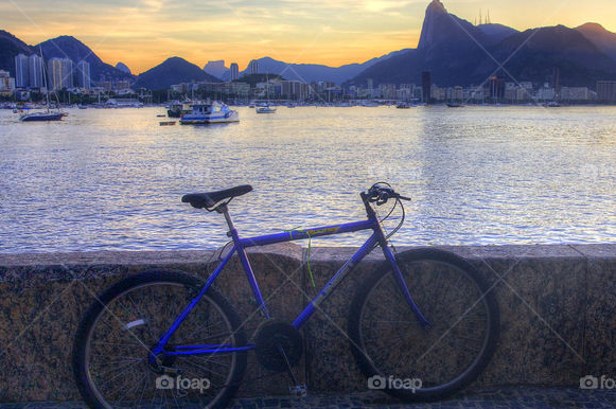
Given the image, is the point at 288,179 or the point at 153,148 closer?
the point at 288,179

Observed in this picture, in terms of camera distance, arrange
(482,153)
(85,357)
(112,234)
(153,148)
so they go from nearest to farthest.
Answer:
(85,357)
(112,234)
(482,153)
(153,148)

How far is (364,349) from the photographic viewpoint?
4.10 meters

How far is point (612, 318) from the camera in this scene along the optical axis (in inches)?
158

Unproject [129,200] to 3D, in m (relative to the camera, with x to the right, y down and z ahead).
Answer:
(-7.14, -0.16, 26.71)

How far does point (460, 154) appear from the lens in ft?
162

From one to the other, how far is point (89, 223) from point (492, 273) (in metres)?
19.3

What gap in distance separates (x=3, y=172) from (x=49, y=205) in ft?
54.2

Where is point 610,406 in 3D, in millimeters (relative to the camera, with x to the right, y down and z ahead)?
(1859, 1246, 3776)

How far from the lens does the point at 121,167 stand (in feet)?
137

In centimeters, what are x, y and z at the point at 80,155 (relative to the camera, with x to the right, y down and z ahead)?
(-1819, -399, 5345)

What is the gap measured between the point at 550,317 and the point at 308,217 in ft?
57.9

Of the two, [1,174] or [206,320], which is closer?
[206,320]

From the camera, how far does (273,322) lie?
12.9ft

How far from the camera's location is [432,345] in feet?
13.6

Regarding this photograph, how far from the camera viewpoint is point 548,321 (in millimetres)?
4082

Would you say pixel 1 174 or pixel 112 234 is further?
pixel 1 174

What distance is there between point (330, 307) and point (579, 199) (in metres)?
23.6

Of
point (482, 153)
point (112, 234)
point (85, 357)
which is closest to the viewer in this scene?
point (85, 357)

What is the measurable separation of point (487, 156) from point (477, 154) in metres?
2.06

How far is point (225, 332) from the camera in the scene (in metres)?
3.90

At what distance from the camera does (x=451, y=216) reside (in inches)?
824

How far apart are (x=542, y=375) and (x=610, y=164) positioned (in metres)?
41.6
